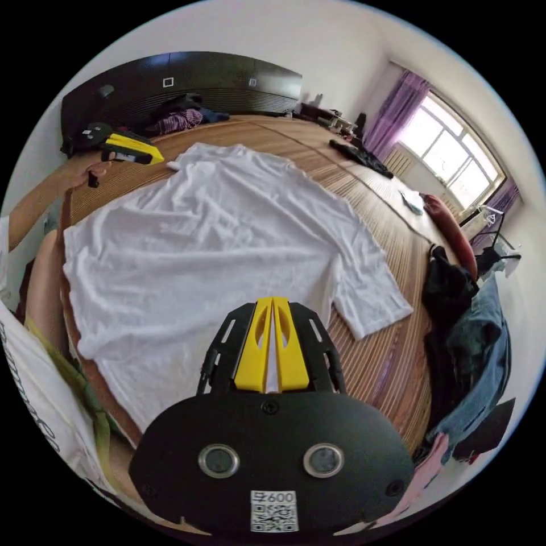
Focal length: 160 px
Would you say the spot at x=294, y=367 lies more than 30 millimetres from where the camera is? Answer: Yes.
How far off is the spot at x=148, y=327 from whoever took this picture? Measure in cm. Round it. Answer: About 23 centimetres.
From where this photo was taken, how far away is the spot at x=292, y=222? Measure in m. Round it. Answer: About 0.42 metres.
